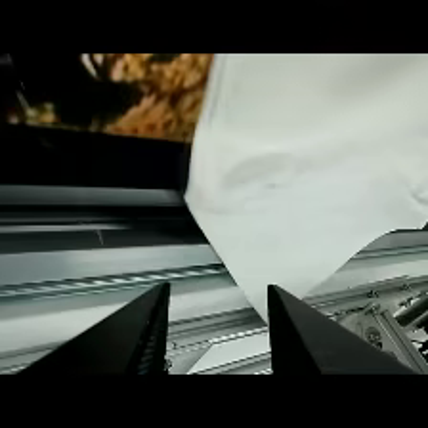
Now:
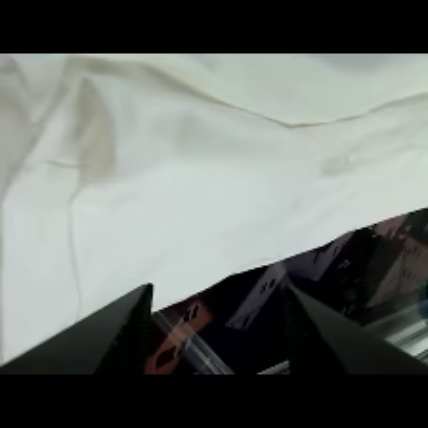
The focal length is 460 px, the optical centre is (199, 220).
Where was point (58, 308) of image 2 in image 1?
out of view
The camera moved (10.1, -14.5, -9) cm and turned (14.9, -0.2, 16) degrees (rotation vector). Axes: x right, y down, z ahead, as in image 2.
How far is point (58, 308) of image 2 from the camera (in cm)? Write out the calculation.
In image 1: out of view, so can't triangulate
Depth ≈ 26.4 cm
